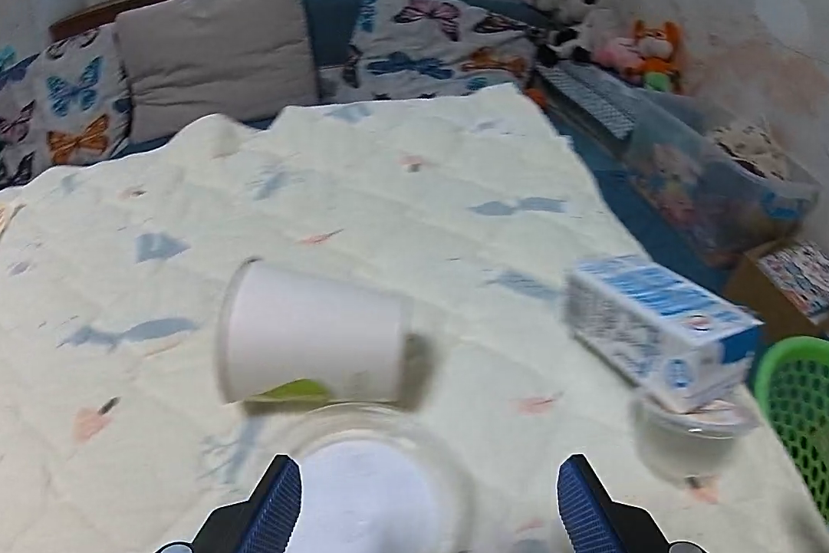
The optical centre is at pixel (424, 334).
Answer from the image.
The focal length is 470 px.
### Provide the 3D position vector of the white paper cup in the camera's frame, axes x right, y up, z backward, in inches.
(-1.9, 0.0, -7.8)

